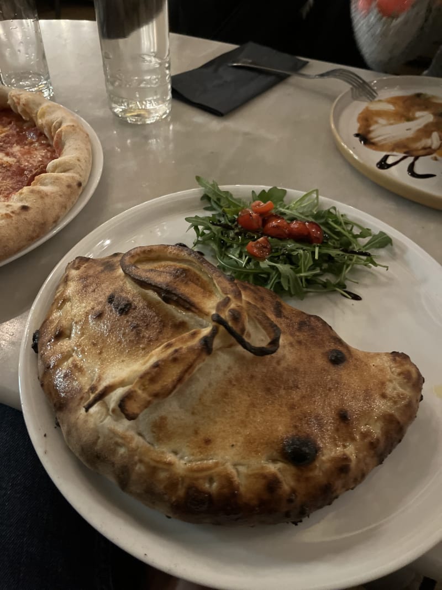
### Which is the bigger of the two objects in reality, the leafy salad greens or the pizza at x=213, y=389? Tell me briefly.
my pick is the pizza

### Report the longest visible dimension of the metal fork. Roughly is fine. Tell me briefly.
I'd guess 180mm.

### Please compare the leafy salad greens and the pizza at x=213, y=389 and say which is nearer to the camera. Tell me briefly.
Closer: the pizza

